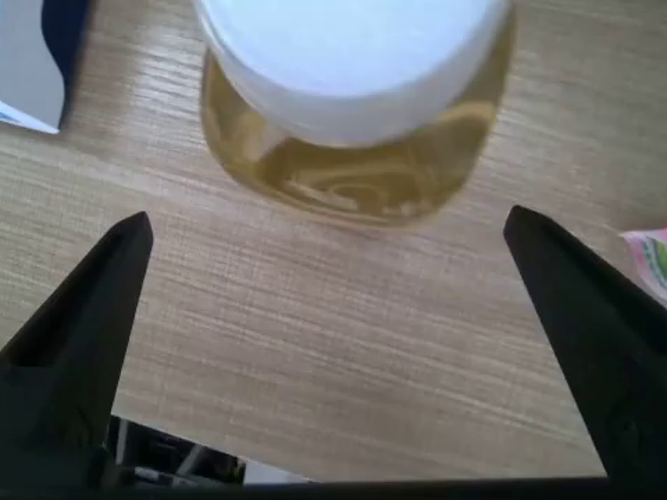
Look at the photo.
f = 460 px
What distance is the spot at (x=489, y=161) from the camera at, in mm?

~212 mm

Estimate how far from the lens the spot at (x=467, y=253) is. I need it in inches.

~8.4 in

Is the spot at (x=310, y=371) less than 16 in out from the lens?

yes

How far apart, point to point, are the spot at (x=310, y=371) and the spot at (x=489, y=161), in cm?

~12.7 cm

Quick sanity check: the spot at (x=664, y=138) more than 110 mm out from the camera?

yes

